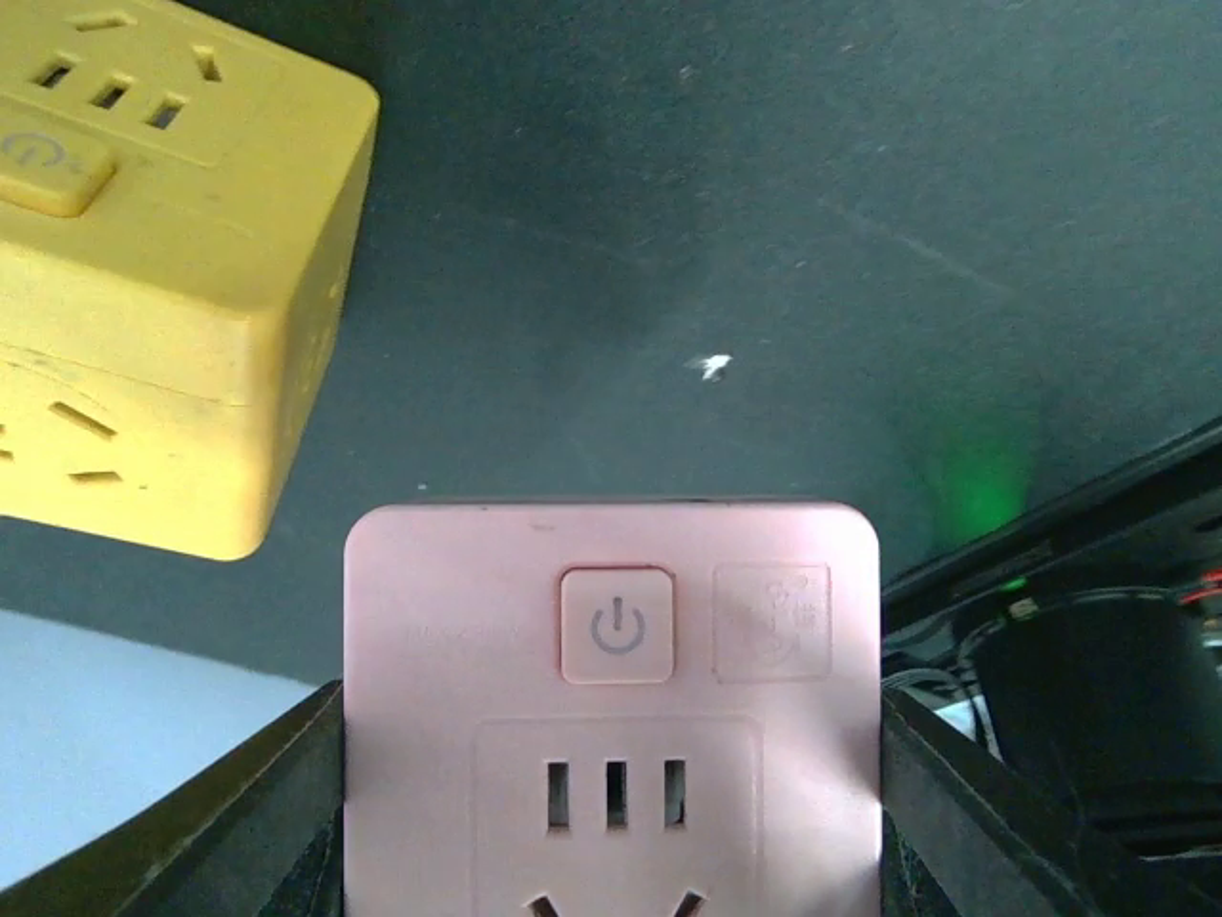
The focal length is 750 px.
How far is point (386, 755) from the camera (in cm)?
8.2
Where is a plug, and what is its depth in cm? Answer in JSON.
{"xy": [184, 157], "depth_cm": 9.2}
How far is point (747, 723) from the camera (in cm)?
8.3
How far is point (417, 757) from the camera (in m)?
0.082
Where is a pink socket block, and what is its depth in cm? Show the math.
Pixel: (613, 705)
Endpoints: (346, 710), (879, 710)
Size in the image = 879 - 346 = 533 px
Physical size: about 6.1 cm
Depth = focal length * physical size / size in the image = 750 * 6.1 / 533 = 8.6 cm
